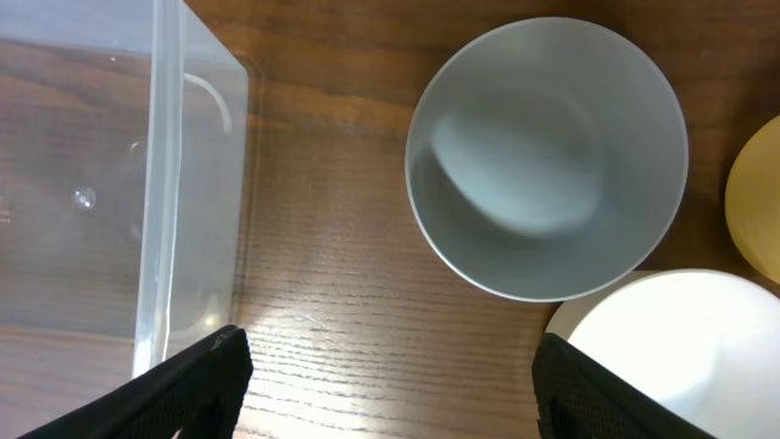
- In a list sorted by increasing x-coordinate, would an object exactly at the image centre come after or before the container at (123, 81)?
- after
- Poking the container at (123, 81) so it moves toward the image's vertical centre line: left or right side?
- left
